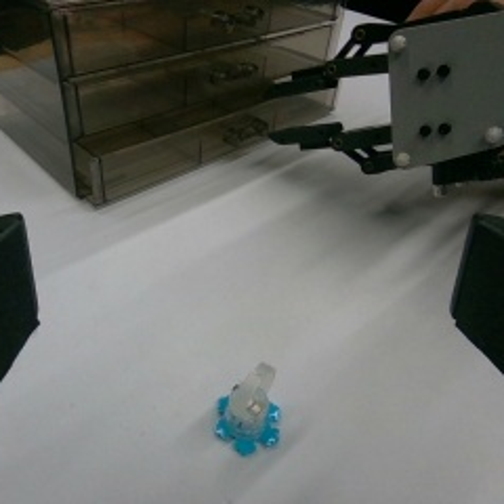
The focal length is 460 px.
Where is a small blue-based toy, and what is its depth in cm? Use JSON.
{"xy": [246, 412], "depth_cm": 15.6}
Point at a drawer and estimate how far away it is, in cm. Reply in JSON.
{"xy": [114, 99], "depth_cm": 25.2}
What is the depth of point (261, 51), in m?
0.31
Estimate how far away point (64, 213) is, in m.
0.26
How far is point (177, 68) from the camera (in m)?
0.27
